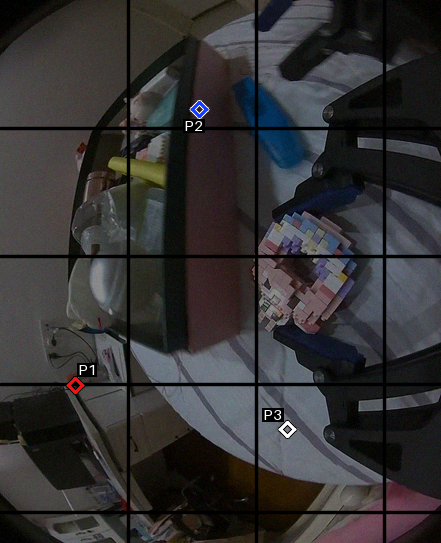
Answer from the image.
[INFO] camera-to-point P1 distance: 31.2 in
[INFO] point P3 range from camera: 4.3 in
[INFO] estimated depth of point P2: 4.0 in
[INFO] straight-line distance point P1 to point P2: 49.0 in
